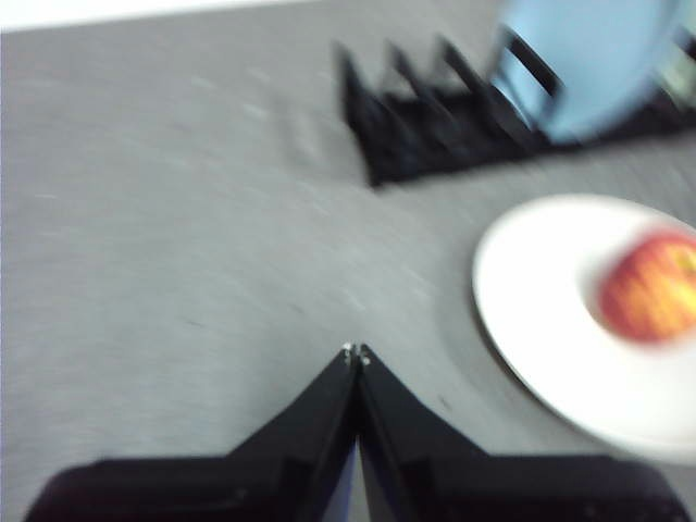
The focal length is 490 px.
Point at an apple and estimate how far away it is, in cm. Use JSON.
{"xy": [646, 303], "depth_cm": 31.5}
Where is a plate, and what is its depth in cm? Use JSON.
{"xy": [626, 392], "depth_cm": 32.1}
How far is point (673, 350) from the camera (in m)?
0.339
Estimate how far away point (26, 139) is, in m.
0.502
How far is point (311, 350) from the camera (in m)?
0.345
